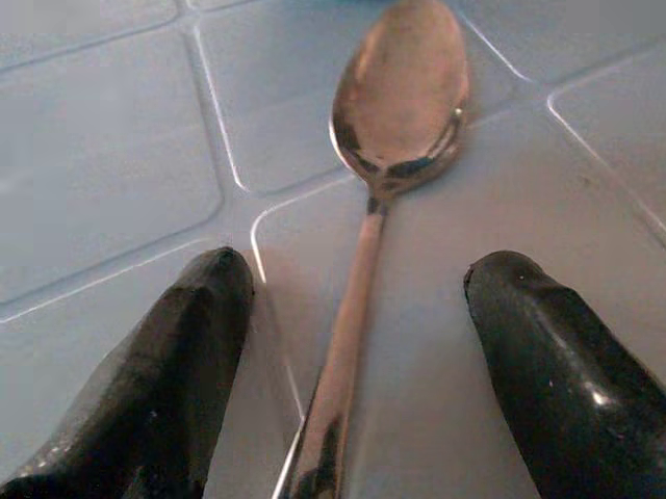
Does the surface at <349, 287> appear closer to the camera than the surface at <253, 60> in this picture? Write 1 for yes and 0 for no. 1
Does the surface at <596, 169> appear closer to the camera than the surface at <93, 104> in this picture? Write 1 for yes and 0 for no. 1
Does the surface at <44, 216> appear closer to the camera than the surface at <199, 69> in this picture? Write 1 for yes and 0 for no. 1
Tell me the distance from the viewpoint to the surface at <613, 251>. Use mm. 106 millimeters.
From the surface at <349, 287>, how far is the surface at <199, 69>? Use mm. 98 millimeters.
